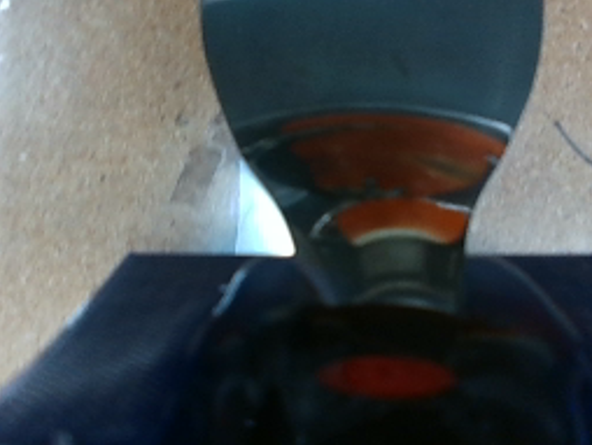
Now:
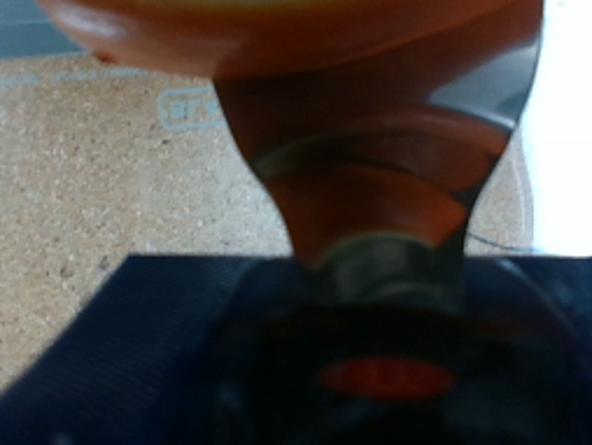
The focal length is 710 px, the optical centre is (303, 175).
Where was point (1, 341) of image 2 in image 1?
[103, 179]
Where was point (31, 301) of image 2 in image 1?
[141, 143]
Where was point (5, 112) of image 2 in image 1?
out of view
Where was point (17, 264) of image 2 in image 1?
[134, 101]
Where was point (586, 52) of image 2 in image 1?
out of view
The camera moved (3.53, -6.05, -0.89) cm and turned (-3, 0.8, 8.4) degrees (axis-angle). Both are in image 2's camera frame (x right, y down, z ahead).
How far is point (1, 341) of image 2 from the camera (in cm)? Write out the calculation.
Match in image 1: (103, 179)
Lens distortion: small
Corrected for the turn = (103, 179) rotated by (3, -0.8, -8.4) degrees = (92, 172)
Shift in y = 172 - 341 = -169 px
Pixels from centre = 172 - 175 = -3 px
Depth = (focal length * move down - pixels from centre * move ahead) / shift = (710 * (-6.05) - (-3) * (-0.89)) / (-169) = (-4295.5 - 2.67) / (-169) = -4298.17 / (-169) = 25.4 cm
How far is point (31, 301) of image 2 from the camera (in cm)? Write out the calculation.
Match in image 1: (141, 143)
Lens distortion: small
Corrected for the turn = (141, 143) rotated by (3, -0.8, -8.4) degrees = (124, 131)
Shift in y = 131 - 301 = -170 px
Pixels from centre = 131 - 175 = -44 px
Depth = (focal length * move down - pixels from centre * move ahead) / shift = (710 * (-6.05) - (-44) * (-0.89)) / (-170) = (-4295.5 - 39.16) / (-170) = -4334.66 / (-170) = 25.5 cm
